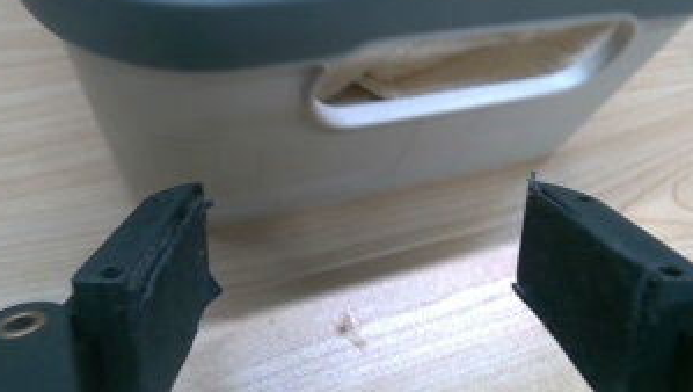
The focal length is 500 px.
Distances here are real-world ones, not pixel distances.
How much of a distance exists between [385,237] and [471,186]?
1.61 inches

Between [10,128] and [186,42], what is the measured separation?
4.69 inches

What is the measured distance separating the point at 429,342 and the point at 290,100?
0.283 ft

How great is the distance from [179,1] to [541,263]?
7.9 centimetres

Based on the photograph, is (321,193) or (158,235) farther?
(321,193)

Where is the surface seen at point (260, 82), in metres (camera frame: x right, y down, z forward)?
(-0.017, -0.023, 0.100)

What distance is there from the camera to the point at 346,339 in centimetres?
14.8

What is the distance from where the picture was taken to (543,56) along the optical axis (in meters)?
0.14

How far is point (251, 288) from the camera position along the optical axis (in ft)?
0.50

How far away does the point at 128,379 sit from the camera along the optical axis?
0.224 feet

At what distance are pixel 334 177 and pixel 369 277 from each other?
34 mm

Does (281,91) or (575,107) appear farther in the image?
(575,107)

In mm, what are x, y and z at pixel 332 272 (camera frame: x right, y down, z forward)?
(-5, 24, 159)

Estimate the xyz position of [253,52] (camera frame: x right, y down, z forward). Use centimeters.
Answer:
(-1.7, -2.6, 8.9)

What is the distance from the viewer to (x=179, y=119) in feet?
0.34

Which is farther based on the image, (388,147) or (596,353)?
(388,147)

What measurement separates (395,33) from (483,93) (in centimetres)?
4.6

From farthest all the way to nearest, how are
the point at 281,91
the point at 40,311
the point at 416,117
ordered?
1. the point at 416,117
2. the point at 281,91
3. the point at 40,311

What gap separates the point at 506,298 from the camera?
0.17 metres

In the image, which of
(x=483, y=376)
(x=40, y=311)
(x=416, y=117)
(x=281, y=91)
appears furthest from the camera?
(x=483, y=376)

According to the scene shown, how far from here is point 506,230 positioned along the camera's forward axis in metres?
0.18

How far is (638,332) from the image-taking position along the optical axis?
74 mm

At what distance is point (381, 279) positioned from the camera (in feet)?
0.53
